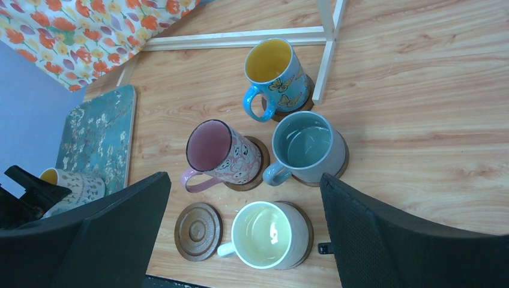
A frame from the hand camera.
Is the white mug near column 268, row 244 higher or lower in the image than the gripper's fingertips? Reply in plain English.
The white mug near column 268, row 244 is lower in the image.
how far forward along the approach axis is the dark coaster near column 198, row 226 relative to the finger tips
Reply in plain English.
That'd be 120 millimeters.
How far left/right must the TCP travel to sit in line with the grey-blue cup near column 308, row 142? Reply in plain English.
Roughly 103 millimeters right.
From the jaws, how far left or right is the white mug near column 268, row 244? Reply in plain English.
I'd say 32 millimeters right.
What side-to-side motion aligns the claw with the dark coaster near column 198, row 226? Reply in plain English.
Maybe 99 millimeters left.
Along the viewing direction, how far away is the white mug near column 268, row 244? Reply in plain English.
Its depth is about 437 millimeters.
